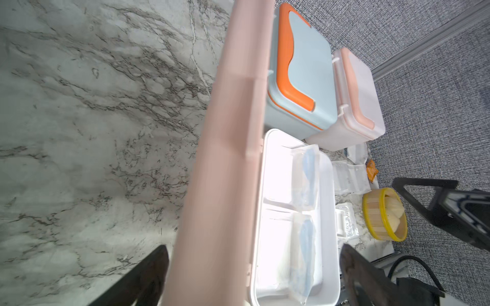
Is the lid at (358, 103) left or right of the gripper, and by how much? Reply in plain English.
Something like 245 millimetres to the right.

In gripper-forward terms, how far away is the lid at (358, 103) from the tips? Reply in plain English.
Around 334 millimetres to go.

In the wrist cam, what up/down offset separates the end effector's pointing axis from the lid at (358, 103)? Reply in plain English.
That's 12 millimetres up, gripper frame.

